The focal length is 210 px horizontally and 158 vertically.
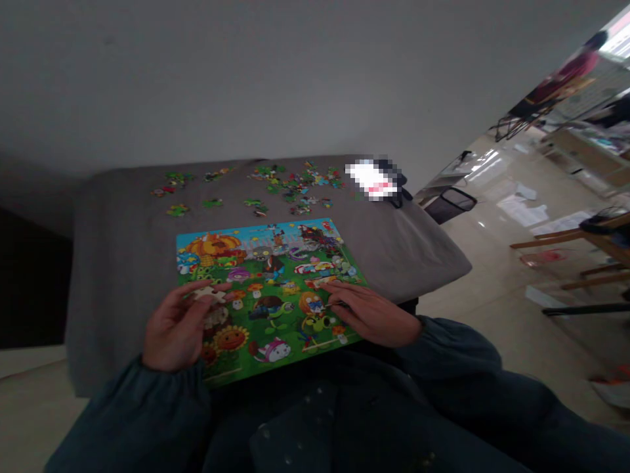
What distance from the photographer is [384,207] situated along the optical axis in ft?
1.718

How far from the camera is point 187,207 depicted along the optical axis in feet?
1.353

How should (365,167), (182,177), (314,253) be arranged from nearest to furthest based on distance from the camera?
1. (314,253)
2. (182,177)
3. (365,167)

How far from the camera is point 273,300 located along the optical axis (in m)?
0.334

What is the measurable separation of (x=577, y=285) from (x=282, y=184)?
2.246 m

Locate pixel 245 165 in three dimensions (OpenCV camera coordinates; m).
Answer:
(-0.171, -0.231, 0.514)

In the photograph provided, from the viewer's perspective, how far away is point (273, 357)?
28.4cm

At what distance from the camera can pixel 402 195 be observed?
544 mm

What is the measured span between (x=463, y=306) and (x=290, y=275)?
1.408 metres

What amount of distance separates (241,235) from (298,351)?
269mm

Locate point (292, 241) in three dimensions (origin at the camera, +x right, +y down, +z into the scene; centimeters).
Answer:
(-4.3, 1.3, 41.1)

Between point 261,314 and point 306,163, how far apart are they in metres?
0.493

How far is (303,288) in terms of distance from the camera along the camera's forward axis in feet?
1.167

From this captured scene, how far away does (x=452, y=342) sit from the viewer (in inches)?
9.97

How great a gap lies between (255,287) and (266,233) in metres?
0.139

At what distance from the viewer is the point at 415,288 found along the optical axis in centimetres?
39.9

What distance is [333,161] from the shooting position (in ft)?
1.936

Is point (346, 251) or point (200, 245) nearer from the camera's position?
point (200, 245)

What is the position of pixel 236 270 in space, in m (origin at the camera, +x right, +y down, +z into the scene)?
(-0.133, 0.077, 0.353)

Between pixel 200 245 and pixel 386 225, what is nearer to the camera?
pixel 200 245

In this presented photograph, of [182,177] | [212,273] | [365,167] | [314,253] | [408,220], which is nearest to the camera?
[212,273]

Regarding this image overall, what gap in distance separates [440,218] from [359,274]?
1437mm

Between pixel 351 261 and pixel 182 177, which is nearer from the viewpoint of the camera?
pixel 351 261
